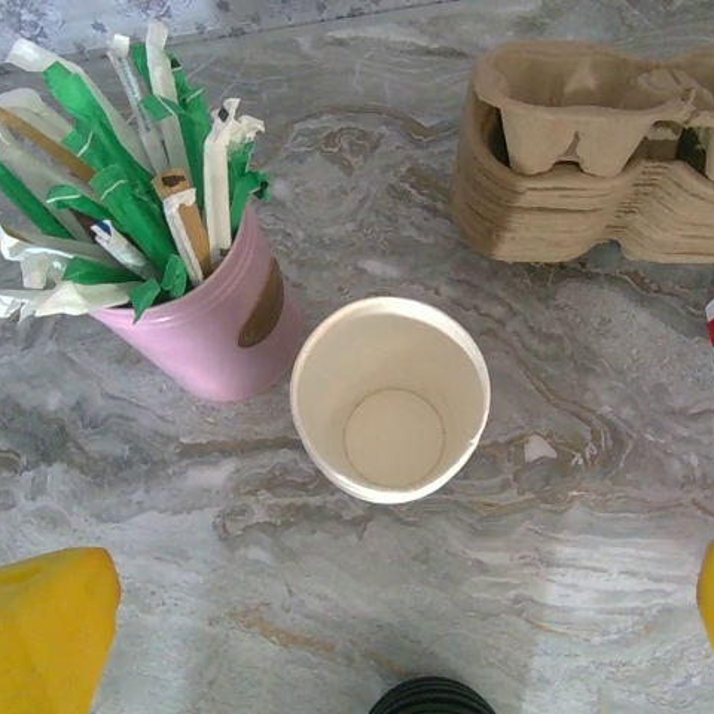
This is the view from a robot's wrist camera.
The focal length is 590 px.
(1) With sorted(objs, key=lambda o: o.x), would the pink cup seen at (228, 338) appear before or after a detection at the image's centre column?
A) after
B) before
Solution: B
(2) Which way would you flick the pink cup seen at (228, 338), left or right from the camera's view, to widen its gap to the white paper cup seen at (390, 393)?
A) left
B) right
Solution: A
